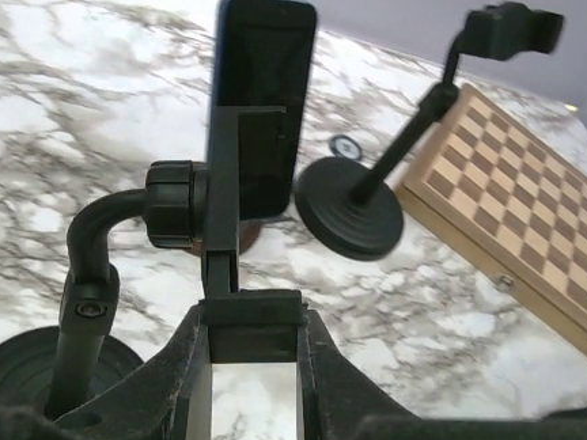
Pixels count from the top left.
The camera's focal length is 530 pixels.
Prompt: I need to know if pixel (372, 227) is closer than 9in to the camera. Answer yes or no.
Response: No.

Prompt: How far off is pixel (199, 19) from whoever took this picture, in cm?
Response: Roughly 59cm.

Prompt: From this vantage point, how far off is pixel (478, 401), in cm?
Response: Roughly 44cm.

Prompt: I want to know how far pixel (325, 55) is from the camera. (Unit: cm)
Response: Roughly 66cm.

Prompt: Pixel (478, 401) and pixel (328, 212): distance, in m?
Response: Roughly 0.20m.

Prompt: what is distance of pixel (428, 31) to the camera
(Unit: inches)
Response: Roughly 30in.

